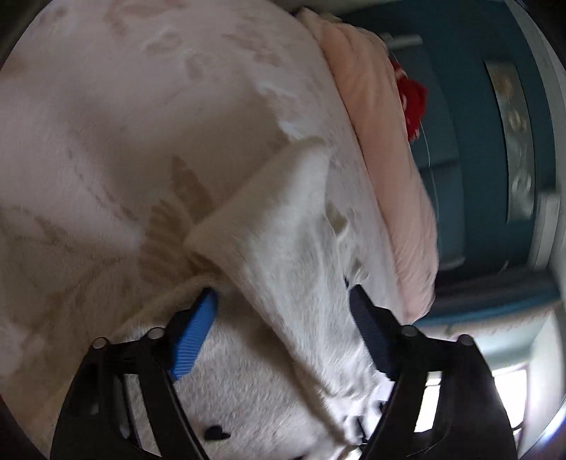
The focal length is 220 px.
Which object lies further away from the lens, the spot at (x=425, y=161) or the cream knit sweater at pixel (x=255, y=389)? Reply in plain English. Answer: Comparing the cream knit sweater at pixel (x=255, y=389) and the spot at (x=425, y=161), the more distant object is the spot at (x=425, y=161).
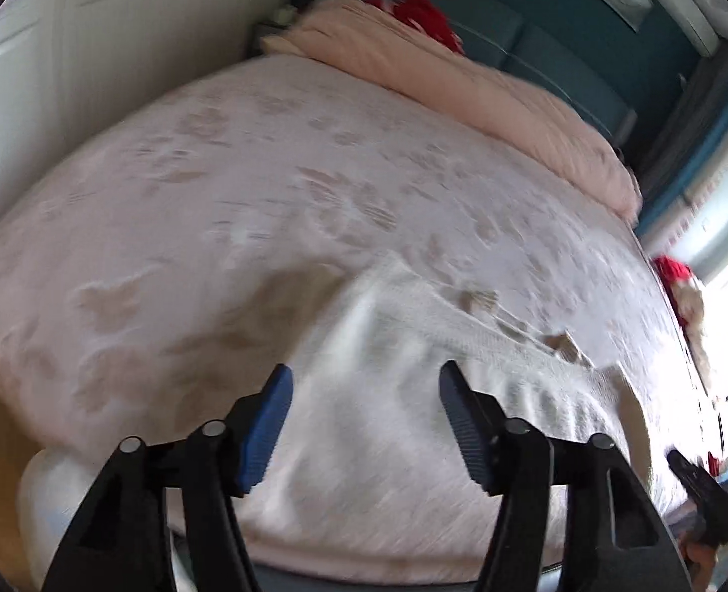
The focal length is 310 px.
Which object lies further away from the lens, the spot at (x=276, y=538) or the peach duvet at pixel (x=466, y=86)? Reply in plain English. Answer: Comparing the peach duvet at pixel (x=466, y=86) and the spot at (x=276, y=538), the more distant object is the peach duvet at pixel (x=466, y=86).
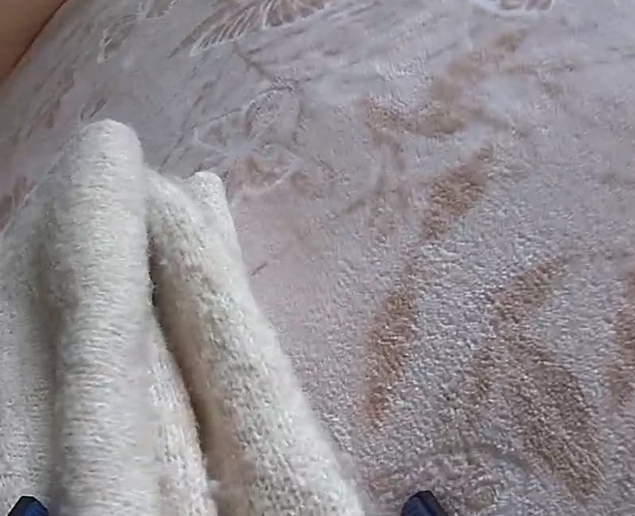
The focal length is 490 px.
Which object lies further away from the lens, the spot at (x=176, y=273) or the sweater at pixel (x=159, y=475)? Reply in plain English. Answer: Comparing the sweater at pixel (x=159, y=475) and the spot at (x=176, y=273), the more distant object is the spot at (x=176, y=273).
